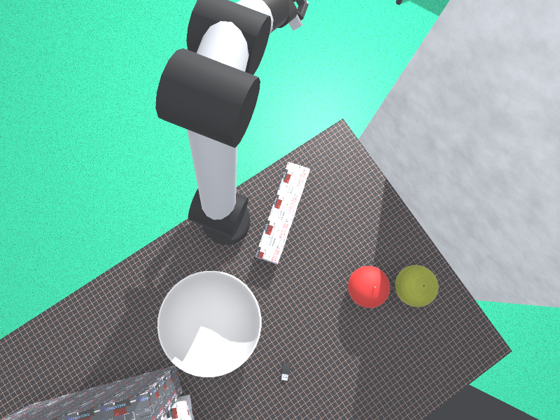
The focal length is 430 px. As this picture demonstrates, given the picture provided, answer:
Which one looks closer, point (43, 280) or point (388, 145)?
point (388, 145)

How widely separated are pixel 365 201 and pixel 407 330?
280 mm

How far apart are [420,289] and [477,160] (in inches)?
12.00

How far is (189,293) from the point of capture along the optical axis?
2.801ft

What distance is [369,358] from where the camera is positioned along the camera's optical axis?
0.867 m

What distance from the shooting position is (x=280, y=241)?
33.96 inches

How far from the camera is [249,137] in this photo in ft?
6.265

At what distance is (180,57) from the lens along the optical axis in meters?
0.409

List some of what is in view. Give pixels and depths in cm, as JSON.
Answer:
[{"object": "bowl", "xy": [209, 323], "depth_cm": 86.3}, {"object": "plug", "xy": [285, 371], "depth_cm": 84.9}, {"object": "box", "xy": [282, 213], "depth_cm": 87.2}]

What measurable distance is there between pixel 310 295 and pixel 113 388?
0.403 meters

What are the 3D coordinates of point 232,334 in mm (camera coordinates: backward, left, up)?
(-859, 96, -250)

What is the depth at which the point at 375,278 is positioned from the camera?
82.0 centimetres

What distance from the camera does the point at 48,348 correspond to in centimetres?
84.9

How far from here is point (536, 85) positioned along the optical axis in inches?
25.77

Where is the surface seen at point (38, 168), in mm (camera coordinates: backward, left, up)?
(-1853, 1045, 180)

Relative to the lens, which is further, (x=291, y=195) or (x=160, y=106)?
(x=291, y=195)

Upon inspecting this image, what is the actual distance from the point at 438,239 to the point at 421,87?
0.552 metres

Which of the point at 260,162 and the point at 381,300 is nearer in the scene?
the point at 381,300
